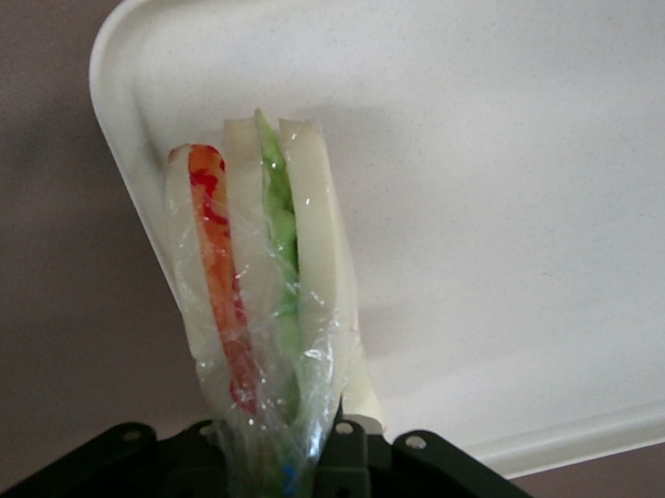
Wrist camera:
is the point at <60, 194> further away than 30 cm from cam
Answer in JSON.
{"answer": false}

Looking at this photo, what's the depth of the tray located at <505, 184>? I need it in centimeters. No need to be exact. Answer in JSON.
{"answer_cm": 18}

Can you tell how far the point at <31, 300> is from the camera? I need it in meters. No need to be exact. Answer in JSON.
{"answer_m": 0.19}

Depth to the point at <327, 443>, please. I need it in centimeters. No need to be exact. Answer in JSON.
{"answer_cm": 11}

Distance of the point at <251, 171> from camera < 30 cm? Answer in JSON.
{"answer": true}

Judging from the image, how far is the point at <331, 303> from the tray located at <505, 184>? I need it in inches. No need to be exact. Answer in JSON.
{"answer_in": 4}

